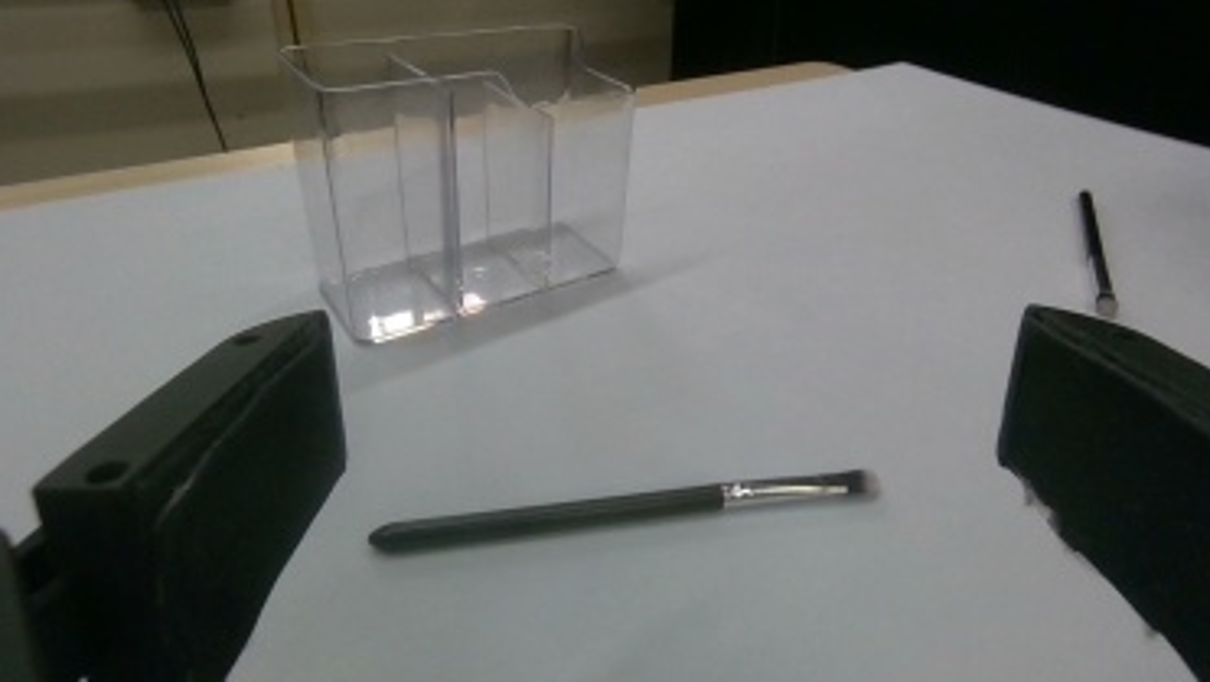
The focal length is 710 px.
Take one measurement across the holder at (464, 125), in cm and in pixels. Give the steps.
True size ≈ 11.4 cm
Edges: (450, 33), (490, 304)
Size in pixels = √((490 − 450)² + (304 − 33)²) = 274 px
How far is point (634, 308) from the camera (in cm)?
31.1
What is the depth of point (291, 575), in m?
0.190
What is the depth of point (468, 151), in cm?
25.9
